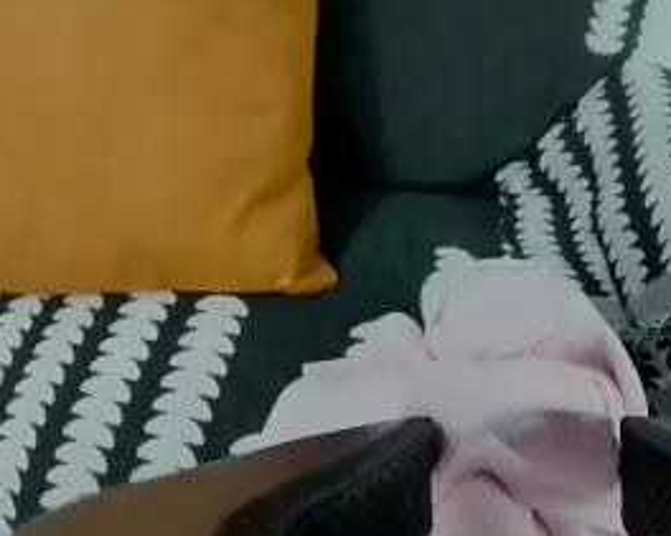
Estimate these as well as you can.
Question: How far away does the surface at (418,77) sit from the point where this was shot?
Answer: 35.6 centimeters

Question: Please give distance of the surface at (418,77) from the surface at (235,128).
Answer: 19.6 centimeters

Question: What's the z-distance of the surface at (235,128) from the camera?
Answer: 26.0 centimeters

